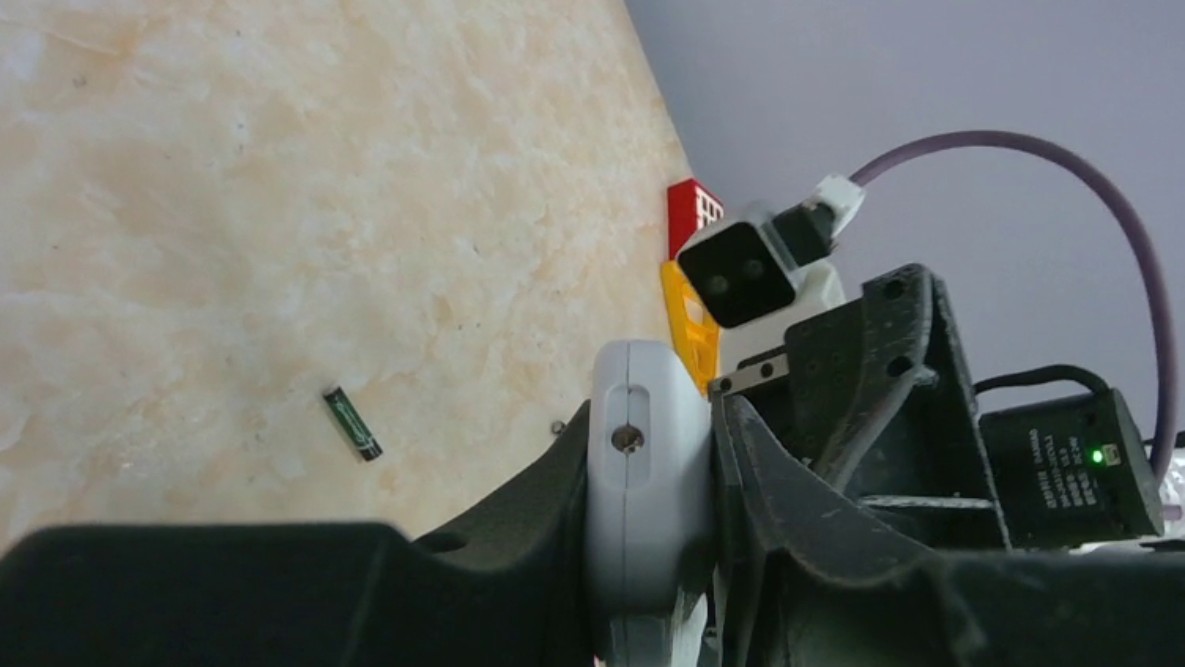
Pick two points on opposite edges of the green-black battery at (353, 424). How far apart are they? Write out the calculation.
Actual size: about 4.2 cm
Opposite edges: (331, 390), (374, 458)
Size in pixels = sqrt((374 - 331)^2 + (458 - 390)^2) = 80 px
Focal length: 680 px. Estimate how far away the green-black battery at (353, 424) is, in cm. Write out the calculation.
Depth = focal length * actual size / size in pixels = 680 * 4.2 / 80 = 35.7 cm
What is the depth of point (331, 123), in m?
0.40
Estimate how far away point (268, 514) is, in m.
0.32
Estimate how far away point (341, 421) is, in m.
0.36
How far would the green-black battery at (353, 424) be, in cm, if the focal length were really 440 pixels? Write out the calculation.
Depth = focal length * actual size / size in pixels = 440 * 4.2 / 80 = 23.1 cm
